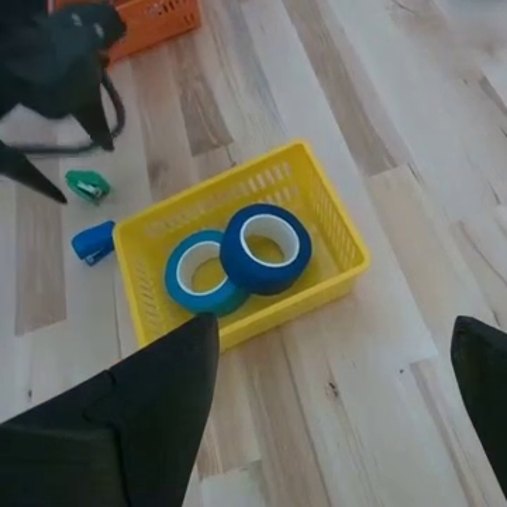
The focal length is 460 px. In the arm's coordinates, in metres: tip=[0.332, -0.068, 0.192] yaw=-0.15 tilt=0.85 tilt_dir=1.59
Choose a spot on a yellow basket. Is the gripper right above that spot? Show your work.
Yellow basket: pixel (282, 180)
Where the gripper would land: (371, 430)
Gap right in the picture ≈ -0.051 m
Gap up in the picture ≈ 0.173 m
Picture right, in the arm's axes = (cos(yaw), sin(yaw)) = (cos(-0.15), sin(-0.15)) = (0.989, -0.149)
Picture up, in the arm's axes = (-sin(yaw), cos(yaw)) = (0.149, 0.989)
Move = gap right · picture right + gap up · picture up = -0.051 · (0.989, -0.149) + 0.173 · (0.149, 0.989) = (-0.025, 0.179) m
New position = tip + move = (0.332, -0.068) + (-0.025, 0.179) = (0.307, 0.111) m
Distance to move = √((-0.025)² + 0.179²) = 0.181 m
Lined up (within 0.02 m)? 0.181 ≥ 0.02, so no
